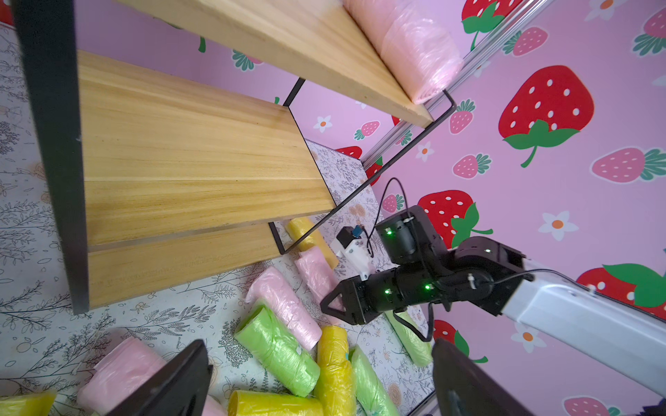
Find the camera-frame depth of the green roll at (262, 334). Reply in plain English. Estimated at 32.8 centimetres.
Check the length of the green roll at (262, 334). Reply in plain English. Roughly 13.3 centimetres at its longest.
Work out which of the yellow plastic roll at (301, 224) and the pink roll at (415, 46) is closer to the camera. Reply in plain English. Going with the pink roll.
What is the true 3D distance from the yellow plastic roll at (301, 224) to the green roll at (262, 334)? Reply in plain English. My estimate is 21.0 centimetres.
